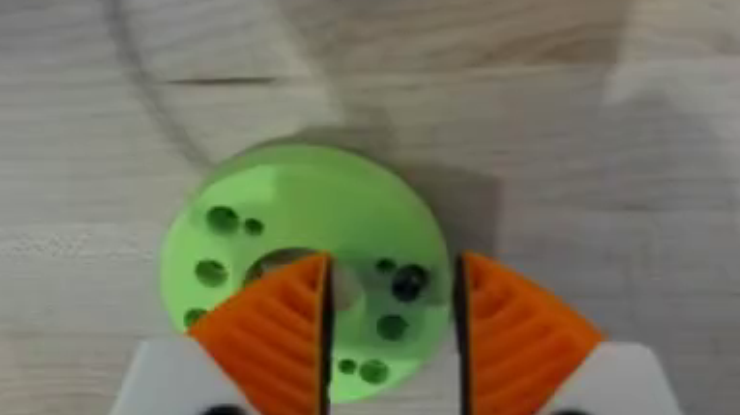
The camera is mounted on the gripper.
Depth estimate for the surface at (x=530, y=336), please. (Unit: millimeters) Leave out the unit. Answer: 149
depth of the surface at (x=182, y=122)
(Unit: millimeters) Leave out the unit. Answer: 212
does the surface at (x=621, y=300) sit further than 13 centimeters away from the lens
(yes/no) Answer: yes
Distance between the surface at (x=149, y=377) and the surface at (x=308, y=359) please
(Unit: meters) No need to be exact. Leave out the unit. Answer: 0.03
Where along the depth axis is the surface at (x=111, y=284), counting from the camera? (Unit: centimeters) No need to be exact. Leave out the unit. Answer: 24
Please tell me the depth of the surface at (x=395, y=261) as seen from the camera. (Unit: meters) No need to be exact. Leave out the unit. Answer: 0.21
